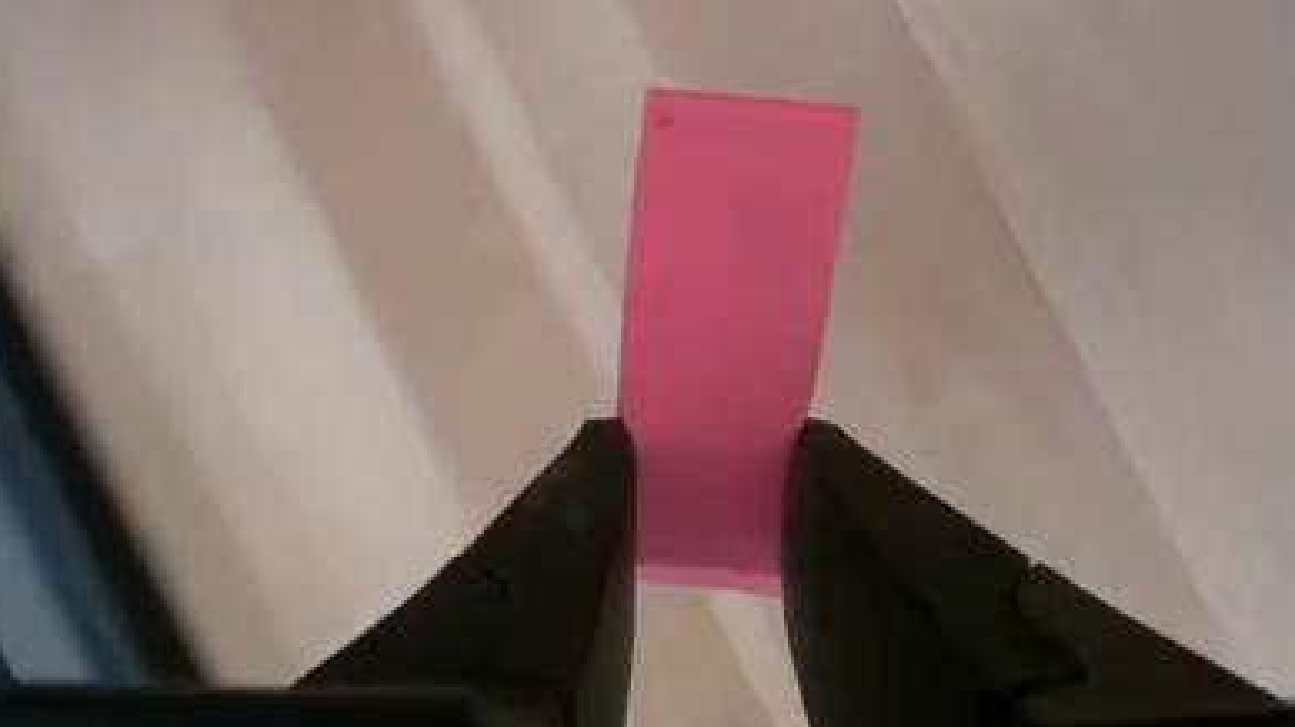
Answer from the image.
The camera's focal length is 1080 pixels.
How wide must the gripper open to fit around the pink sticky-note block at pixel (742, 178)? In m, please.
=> 0.018 m
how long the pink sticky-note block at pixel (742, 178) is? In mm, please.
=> 44 mm
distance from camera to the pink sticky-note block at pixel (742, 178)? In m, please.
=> 0.094 m
